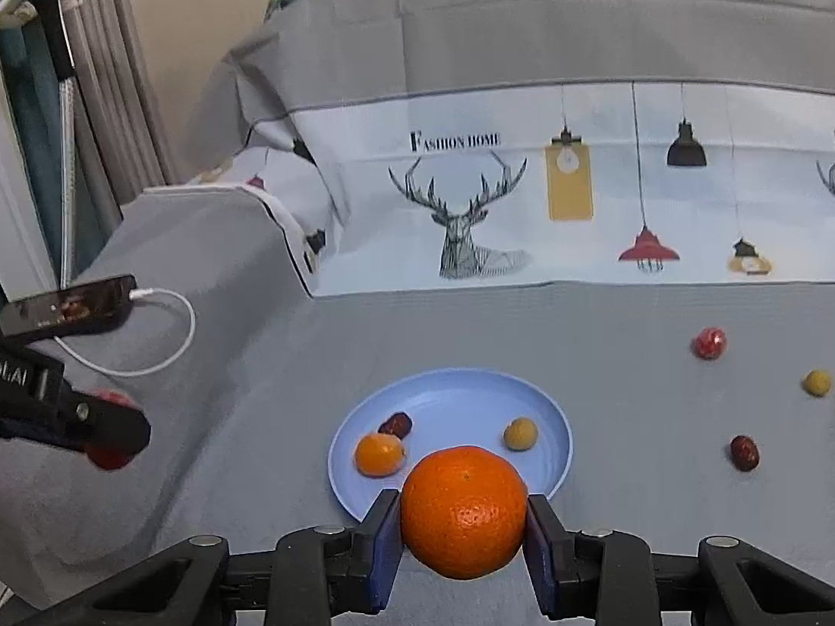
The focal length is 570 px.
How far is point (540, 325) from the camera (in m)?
0.62
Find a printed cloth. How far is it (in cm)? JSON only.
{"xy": [455, 142], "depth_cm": 75.2}
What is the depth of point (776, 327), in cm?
56.6
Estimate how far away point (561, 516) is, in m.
0.42
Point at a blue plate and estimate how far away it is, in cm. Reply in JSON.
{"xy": [546, 426], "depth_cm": 47.7}
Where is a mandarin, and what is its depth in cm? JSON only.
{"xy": [464, 511], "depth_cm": 12.3}
